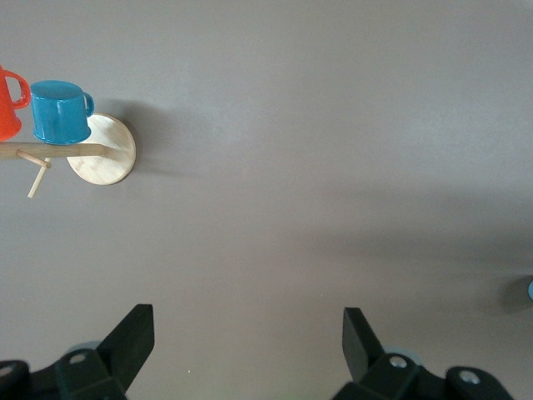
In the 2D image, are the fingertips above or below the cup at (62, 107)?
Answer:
Below.
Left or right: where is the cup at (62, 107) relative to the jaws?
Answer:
Left.
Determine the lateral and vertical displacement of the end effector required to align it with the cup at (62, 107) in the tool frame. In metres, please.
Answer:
Left 0.275 meters, up 0.169 meters.
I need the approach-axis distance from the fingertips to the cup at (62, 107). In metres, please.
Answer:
About 0.291 meters.
